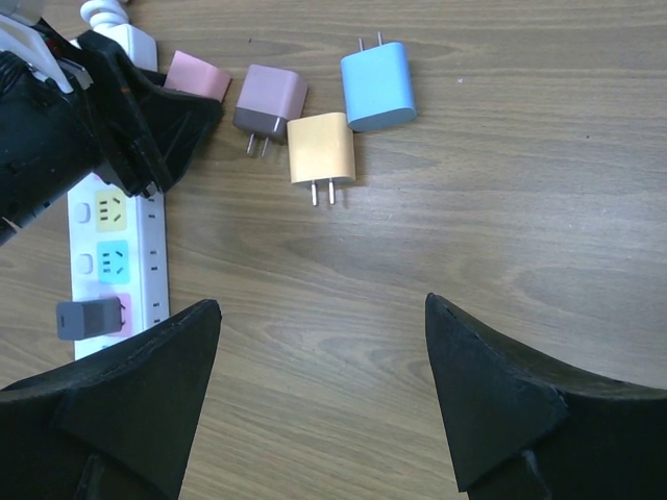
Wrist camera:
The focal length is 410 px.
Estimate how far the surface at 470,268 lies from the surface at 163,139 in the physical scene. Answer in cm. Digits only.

21.3

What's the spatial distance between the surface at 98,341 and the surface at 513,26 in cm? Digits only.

37.5

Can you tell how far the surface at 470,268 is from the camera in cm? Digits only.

26.1

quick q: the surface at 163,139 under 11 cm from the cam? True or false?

False

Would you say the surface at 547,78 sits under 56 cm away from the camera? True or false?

True

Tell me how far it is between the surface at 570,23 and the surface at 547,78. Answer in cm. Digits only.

3.3

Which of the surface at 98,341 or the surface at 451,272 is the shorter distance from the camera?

surface at 451,272

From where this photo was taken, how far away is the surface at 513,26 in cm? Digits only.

25.0

